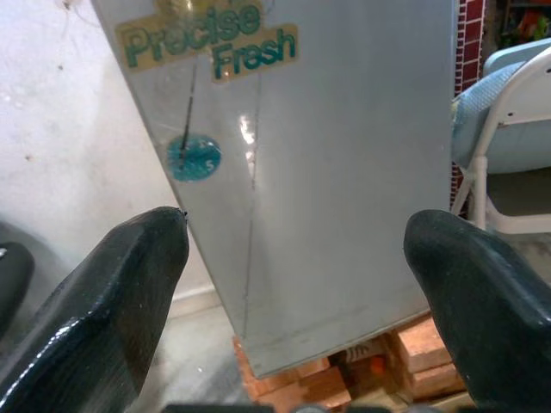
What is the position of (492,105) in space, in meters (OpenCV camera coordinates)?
(0.380, -0.179, 0.623)

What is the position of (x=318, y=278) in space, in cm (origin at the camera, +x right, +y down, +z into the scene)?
(7.4, 13.0, 63.4)

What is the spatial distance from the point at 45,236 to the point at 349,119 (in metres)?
0.916

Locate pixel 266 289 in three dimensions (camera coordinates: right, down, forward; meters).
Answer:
(-0.020, 0.146, 0.615)

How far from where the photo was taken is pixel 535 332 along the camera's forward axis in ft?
0.191

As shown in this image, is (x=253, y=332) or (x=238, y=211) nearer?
(x=238, y=211)

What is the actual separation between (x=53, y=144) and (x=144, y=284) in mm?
985

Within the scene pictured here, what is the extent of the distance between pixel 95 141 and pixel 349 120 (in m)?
0.686

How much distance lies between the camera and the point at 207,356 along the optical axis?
3.418 feet

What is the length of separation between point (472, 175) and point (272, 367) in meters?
0.580

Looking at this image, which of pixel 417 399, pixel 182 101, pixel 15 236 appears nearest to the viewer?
pixel 182 101

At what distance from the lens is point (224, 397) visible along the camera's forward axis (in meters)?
0.925

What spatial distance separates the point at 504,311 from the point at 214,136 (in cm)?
44.1

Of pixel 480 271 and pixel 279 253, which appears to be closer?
pixel 480 271

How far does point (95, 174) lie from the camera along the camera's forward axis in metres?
0.931

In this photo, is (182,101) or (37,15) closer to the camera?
(182,101)

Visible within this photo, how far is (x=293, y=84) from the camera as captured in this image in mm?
465

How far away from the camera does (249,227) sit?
549mm

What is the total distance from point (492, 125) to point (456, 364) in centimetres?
69.4

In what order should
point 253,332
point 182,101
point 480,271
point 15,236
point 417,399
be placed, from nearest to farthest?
point 480,271 < point 182,101 < point 253,332 < point 417,399 < point 15,236

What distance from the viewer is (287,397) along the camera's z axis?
0.826 metres

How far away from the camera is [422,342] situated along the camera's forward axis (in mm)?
734

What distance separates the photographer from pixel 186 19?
401 millimetres
